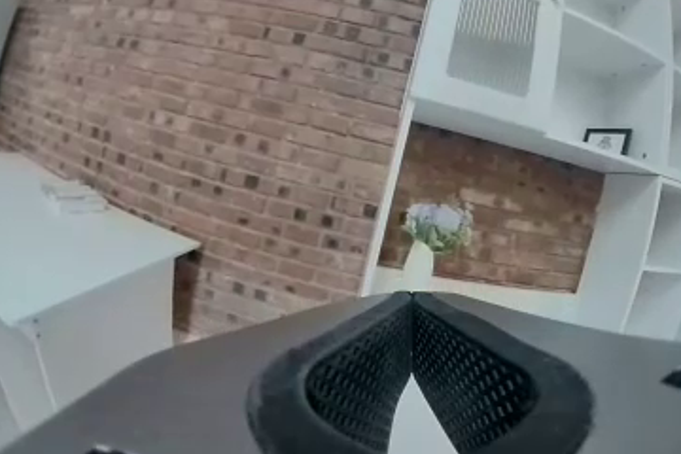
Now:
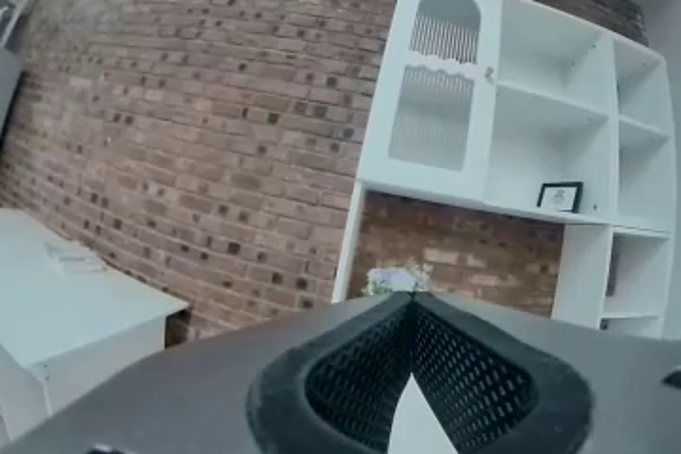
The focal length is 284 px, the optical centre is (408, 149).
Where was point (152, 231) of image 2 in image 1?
[159, 165]
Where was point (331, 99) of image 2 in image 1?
[366, 20]
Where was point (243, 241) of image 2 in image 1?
[262, 173]
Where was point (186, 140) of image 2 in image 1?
[199, 63]
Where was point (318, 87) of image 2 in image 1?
[351, 7]
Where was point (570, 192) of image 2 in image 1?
[618, 138]
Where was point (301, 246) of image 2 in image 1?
[328, 180]
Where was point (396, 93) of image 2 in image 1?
[455, 7]
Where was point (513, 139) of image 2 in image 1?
[566, 76]
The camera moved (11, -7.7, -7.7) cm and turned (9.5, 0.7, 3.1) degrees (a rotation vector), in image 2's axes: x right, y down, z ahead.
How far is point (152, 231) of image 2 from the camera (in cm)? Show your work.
Match in image 1: (159, 165)
Lens distortion: too large to triangulate
Depth: about 81.6 cm
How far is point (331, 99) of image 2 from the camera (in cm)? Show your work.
Match in image 1: (366, 20)
Lens distortion: too large to triangulate
Depth: about 99.7 cm
